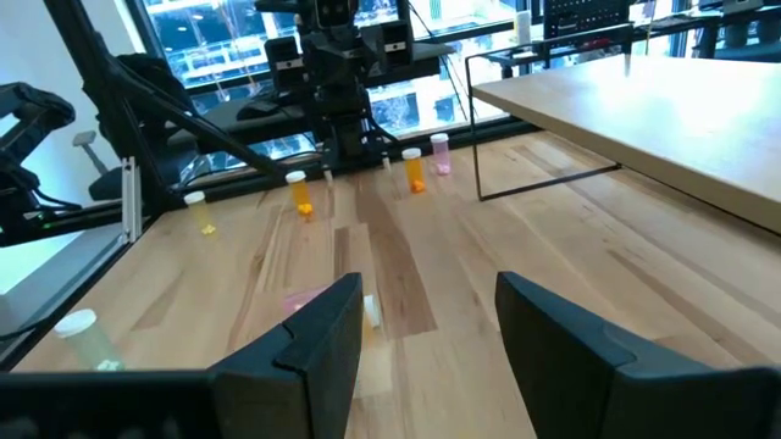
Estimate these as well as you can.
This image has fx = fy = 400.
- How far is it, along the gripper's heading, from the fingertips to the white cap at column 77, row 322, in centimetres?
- 17.1 centimetres
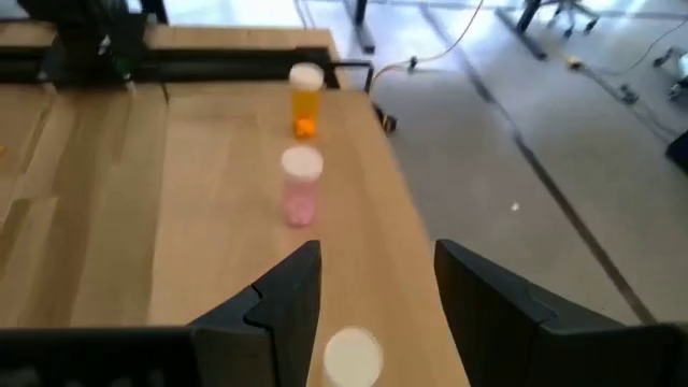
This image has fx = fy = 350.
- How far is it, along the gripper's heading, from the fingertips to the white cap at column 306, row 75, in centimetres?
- 19.7 centimetres
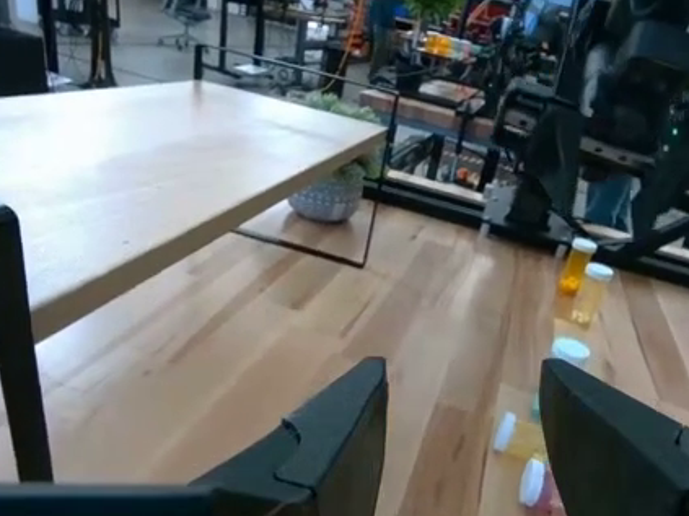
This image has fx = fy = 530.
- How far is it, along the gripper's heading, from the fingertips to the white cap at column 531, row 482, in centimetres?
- 16.4 centimetres
